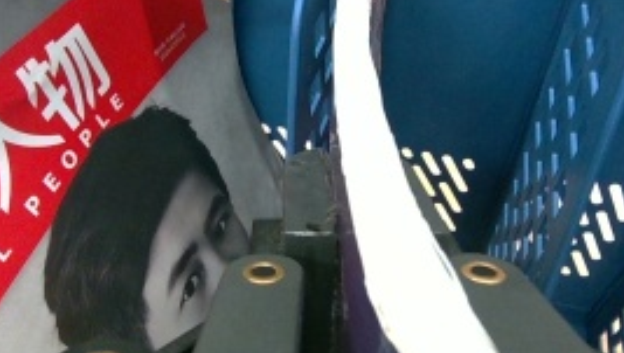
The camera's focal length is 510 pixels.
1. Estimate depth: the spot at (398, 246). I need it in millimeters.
65mm
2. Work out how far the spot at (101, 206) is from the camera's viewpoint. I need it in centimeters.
17.8cm
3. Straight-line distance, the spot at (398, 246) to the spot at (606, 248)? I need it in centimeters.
27.3cm
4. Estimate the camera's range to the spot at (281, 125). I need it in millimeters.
287mm
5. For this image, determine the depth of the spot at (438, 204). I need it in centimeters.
29.9cm
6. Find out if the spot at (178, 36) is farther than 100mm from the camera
Yes
